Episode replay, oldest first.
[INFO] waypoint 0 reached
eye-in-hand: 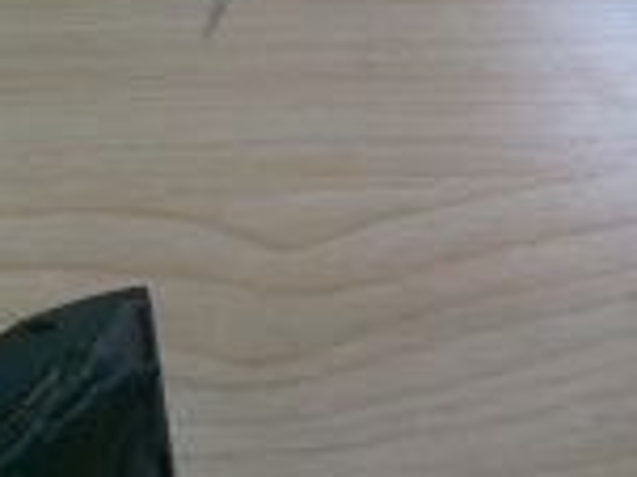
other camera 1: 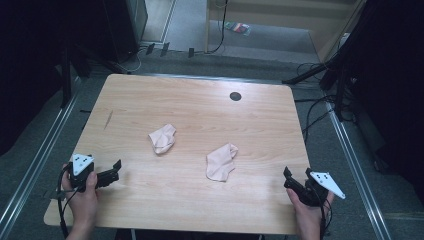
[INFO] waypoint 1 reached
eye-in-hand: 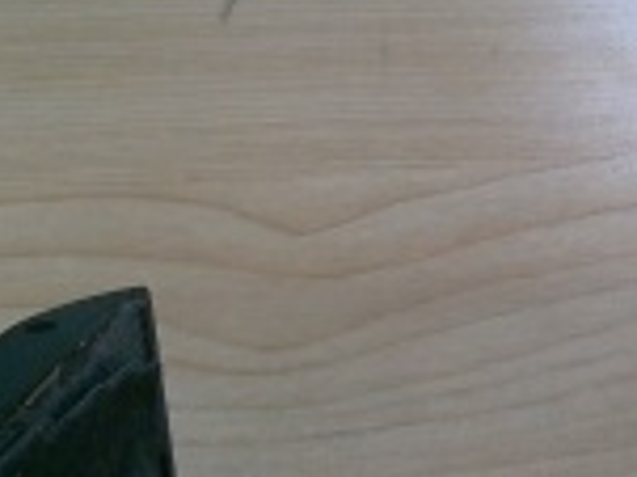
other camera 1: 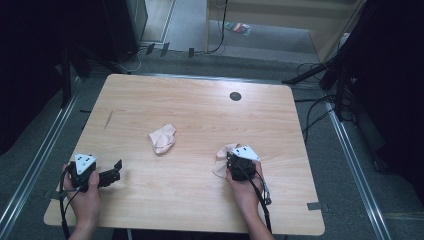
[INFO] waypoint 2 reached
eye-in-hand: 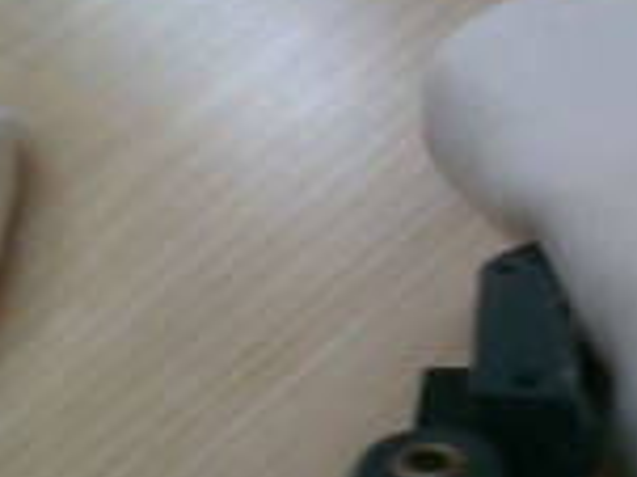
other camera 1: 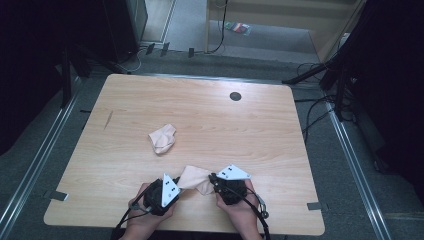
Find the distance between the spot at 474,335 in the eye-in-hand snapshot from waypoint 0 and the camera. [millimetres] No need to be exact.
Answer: 143
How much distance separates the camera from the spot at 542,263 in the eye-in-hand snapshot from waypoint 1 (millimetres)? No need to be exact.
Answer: 147
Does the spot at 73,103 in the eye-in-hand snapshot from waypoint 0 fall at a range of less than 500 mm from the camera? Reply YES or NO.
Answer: YES
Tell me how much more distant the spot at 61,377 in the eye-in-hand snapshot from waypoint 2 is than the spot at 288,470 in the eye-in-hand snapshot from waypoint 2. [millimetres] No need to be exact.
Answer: 32
